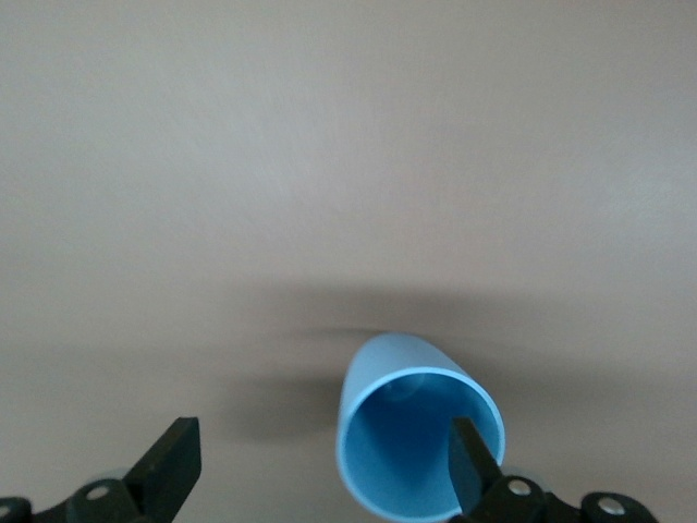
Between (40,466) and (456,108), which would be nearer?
(456,108)

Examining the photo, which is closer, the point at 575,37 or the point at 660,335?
the point at 575,37

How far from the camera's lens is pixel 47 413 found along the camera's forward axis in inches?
11.50

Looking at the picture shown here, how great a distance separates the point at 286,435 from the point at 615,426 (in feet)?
0.799

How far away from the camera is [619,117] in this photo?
10.99 inches

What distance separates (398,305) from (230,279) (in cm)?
11.5

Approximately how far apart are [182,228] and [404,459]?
0.200m

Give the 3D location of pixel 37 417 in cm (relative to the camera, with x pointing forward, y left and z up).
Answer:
(29.2, 21.9, -10.6)

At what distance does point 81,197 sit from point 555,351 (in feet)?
1.118

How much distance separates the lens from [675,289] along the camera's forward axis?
29.8cm

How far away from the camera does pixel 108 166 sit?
27.1 centimetres

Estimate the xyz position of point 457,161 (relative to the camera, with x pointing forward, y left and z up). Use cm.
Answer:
(27.9, -7.0, 6.9)

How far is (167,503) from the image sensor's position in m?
0.124

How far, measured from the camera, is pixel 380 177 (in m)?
0.279

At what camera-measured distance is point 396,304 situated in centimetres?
29.2

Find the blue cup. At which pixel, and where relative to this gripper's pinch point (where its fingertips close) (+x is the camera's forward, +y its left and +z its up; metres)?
(418, 435), offset (0.094, -0.051, -0.042)

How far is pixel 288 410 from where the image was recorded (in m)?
0.299
